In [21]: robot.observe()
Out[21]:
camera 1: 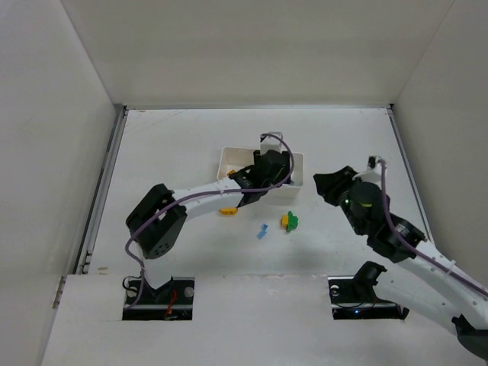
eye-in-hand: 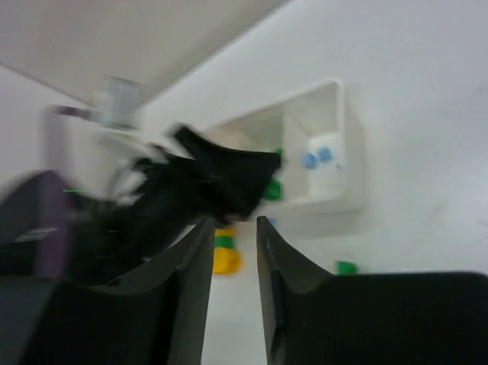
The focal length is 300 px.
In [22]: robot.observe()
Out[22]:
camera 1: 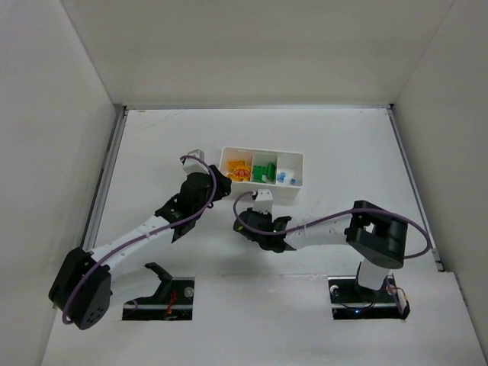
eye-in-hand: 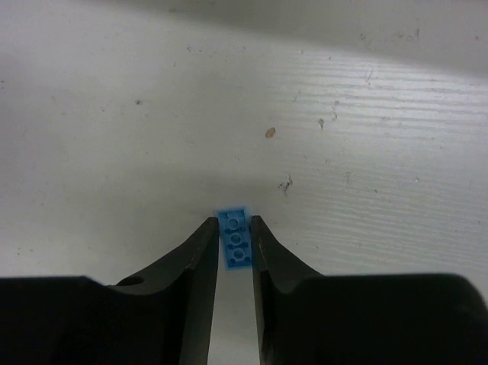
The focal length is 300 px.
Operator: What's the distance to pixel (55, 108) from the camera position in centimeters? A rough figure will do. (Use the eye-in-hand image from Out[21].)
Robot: 84 centimetres
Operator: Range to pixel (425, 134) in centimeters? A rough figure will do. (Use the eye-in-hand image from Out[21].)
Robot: 35 centimetres
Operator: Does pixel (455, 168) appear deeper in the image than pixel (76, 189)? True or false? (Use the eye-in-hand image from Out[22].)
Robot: False
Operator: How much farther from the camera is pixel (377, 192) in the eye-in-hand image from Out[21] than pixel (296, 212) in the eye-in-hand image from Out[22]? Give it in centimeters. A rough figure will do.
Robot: 22 centimetres
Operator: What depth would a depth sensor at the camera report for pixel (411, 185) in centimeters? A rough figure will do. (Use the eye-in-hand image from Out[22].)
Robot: 14 centimetres
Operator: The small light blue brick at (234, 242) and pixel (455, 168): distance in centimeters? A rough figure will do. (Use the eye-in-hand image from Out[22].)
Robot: 11 centimetres
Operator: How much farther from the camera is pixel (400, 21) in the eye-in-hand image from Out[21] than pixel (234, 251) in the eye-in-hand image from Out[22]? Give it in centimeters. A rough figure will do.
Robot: 27 centimetres
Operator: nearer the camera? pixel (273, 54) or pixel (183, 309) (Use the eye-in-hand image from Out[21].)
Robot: Pixel (183, 309)
